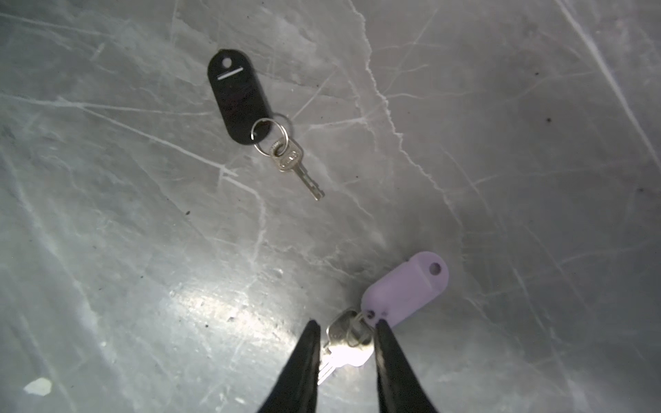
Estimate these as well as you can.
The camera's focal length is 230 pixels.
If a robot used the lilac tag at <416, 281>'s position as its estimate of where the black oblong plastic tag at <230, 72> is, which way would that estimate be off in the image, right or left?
right
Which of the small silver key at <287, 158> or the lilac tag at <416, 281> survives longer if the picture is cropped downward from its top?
the lilac tag
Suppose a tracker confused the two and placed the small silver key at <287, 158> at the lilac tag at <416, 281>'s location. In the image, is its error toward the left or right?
right
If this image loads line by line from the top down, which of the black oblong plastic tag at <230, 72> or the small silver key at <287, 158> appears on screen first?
the black oblong plastic tag
